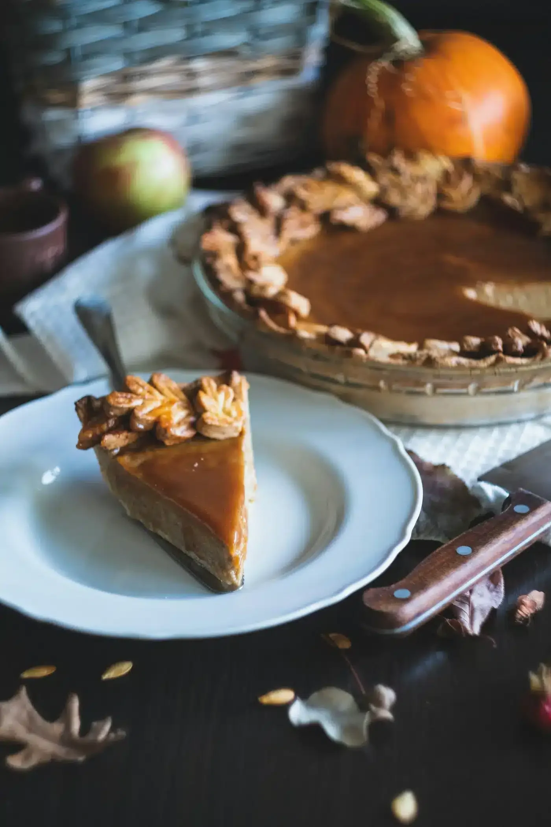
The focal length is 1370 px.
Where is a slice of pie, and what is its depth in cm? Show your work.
Pixel: (179, 462)
Edges: (126, 376), (242, 578)
Span in the image = √((242 − 126)² + (578 − 376)²) = 233 px
Actual span ≈ 11.3 cm
Distance from the camera = focal length × actual span ÷ span in the image = 1370 × 11.3 ÷ 233 = 66.4 cm
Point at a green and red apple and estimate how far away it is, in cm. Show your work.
Pixel: (131, 176)
Edges: (74, 188), (188, 165)
Span in the image = √((188 − 74)² + (188 − 165)²) = 116 px
Actual span ≈ 7.8 cm
Distance from the camera = focal length × actual span ÷ span in the image = 1370 × 7.8 ÷ 116 = 92.1 cm
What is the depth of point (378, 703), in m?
0.575
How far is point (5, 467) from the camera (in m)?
0.684
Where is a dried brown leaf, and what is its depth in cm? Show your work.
Pixel: (445, 498)
Edges: (413, 451), (463, 530)
Span in the image = √((463 − 413)² + (530 − 451)²) = 93 px
Actual span ≈ 4.6 cm
Distance from the camera = focal length × actual span ÷ span in the image = 1370 × 4.6 ÷ 93 = 67.8 cm
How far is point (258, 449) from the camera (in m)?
0.711
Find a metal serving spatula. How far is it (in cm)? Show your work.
Pixel: (111, 356)
Edges: (87, 299), (213, 591)
Span in the image = √((213 − 87)² + (591 − 299)²) = 318 px
Actual span ≈ 17.7 cm
Distance from the camera = focal length × actual span ÷ span in the image = 1370 × 17.7 ÷ 318 = 76.3 cm
